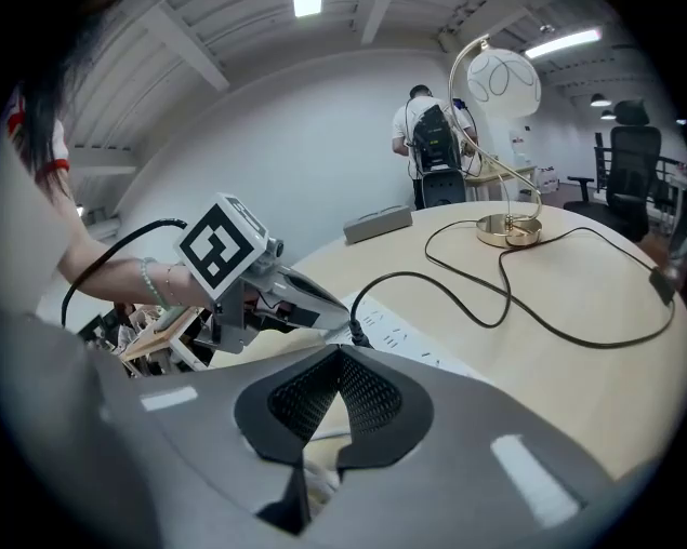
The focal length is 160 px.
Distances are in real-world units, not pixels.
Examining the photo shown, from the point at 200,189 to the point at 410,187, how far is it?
2.10 m

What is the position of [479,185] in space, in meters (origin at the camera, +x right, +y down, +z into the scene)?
(0.994, -0.644, 0.883)

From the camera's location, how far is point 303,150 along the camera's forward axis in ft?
4.00

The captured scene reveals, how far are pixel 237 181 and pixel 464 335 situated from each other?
1796mm

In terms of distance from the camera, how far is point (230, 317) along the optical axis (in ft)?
0.43

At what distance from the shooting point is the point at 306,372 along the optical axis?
7.5 centimetres

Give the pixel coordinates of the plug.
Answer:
(360, 339)

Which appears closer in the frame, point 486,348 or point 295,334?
point 486,348

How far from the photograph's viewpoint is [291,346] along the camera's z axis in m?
0.23

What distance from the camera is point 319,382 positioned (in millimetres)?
83

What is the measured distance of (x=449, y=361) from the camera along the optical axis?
0.13 metres

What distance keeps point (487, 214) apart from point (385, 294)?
0.43 m

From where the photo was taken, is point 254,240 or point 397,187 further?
point 397,187

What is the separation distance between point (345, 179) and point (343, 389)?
1.60 meters

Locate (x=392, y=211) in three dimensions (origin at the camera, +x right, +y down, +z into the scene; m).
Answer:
(0.157, -0.203, 0.491)

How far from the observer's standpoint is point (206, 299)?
0.13 meters

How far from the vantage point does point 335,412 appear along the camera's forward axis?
12.6 cm

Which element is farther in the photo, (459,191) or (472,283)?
(459,191)
